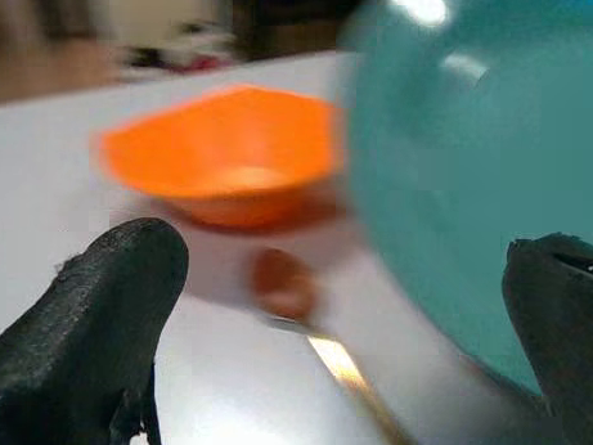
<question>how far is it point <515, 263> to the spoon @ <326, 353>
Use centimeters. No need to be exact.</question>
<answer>18 centimeters.</answer>
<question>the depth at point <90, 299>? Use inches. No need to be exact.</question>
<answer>3 inches.</answer>
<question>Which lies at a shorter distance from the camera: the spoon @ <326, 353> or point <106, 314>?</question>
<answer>Point <106, 314>.</answer>
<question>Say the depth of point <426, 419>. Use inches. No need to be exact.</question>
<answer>9 inches.</answer>
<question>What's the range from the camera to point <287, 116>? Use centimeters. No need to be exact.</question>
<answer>41 centimeters.</answer>
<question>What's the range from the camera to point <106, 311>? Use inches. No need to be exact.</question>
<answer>3 inches.</answer>
